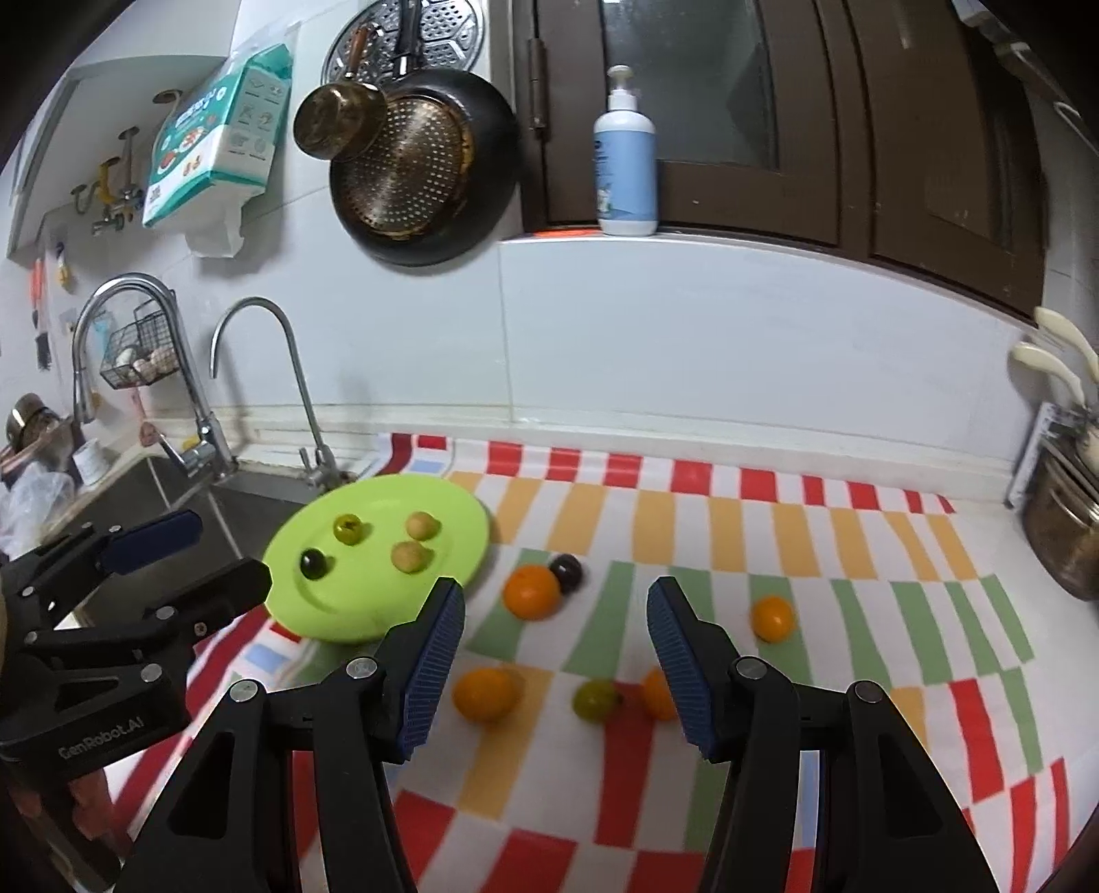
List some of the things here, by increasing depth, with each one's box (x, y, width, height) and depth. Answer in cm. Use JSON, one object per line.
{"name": "orange fruit", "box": [642, 666, 35, 55], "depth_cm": 21.3}
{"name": "green olive", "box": [572, 679, 51, 44], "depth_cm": 21.8}
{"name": "orange fruit", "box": [452, 668, 70, 55], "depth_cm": 22.1}
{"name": "orange fruit", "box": [751, 595, 46, 48], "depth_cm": 25.6}
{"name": "orange fruit", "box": [503, 565, 59, 56], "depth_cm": 28.6}
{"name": "metal saucepan", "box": [330, 0, 190, 267], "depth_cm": 30.9}
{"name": "black olive", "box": [548, 554, 35, 42], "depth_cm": 31.3}
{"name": "green plate", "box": [264, 474, 225, 169], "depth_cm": 31.4}
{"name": "black olive", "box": [299, 548, 30, 32], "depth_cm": 32.0}
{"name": "beige round nut", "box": [391, 541, 41, 33], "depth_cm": 32.3}
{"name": "green olive", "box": [333, 513, 32, 33], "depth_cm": 35.7}
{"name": "beige round nut", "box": [405, 511, 36, 30], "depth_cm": 36.3}
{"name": "metal faucet", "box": [209, 296, 135, 196], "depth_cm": 46.1}
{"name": "metal faucet", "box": [72, 272, 165, 205], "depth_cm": 50.8}

